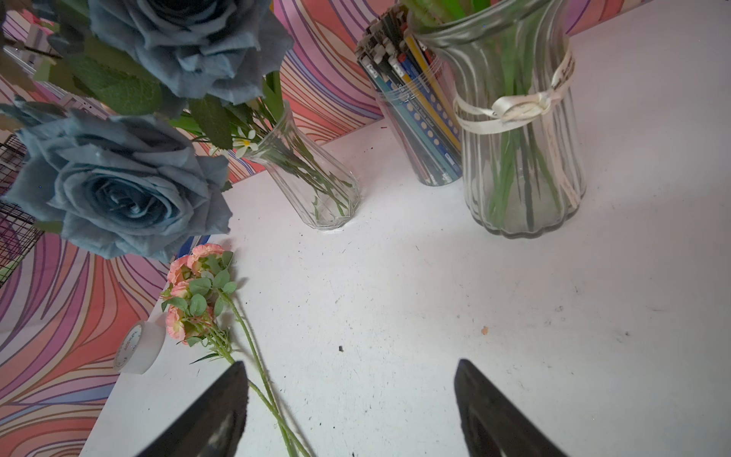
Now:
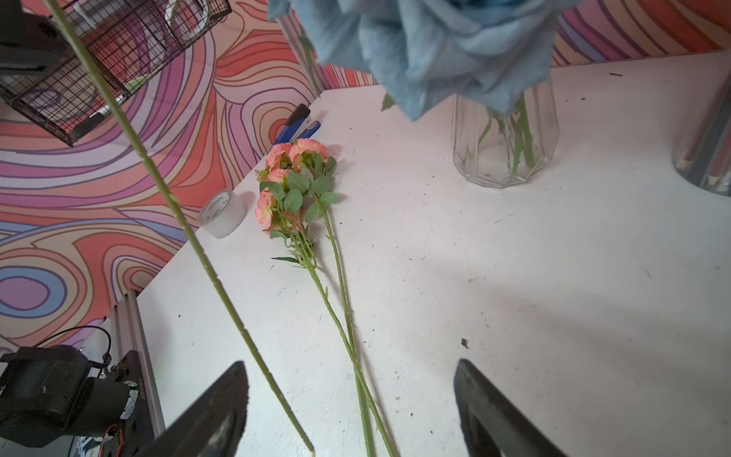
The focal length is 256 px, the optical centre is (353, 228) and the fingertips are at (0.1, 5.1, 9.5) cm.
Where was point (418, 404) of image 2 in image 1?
[323, 413]
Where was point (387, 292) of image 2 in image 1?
[288, 340]
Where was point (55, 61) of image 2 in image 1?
out of view
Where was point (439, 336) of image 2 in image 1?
[326, 354]
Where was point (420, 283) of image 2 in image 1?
[308, 321]
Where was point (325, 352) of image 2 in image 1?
[256, 419]
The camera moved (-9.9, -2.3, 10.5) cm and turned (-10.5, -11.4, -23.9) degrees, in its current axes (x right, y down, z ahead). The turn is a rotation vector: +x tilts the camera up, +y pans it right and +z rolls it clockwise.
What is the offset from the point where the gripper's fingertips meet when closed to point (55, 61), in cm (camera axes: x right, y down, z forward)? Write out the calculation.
In image 1: out of view, so can't triangulate
Estimated depth ≈ 15.2 cm
Right of the camera ≈ -17.7 cm
Down from the camera ≈ -9.3 cm
From the fingertips = (right, down, depth) - fingertips = (-17.7, -9.3, 15.2) - (0.1, 5.1, 9.5) = (-17.8, -14.4, 5.7) cm
Between the fingers? no
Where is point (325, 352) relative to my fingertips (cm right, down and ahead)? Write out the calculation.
In image 1: (256, 419)
Lens distortion: small, but non-square pixels can throw off triangulation
Estimated depth ≈ 30.0 cm
Right of the camera ≈ -3.2 cm
Down from the camera ≈ 13.6 cm
From the fingertips = (right, down, depth) - fingertips = (-3.2, 13.6, 30.0) - (0.1, 5.1, 9.5) = (-3.3, 8.5, 20.5) cm
Between the fingers? no
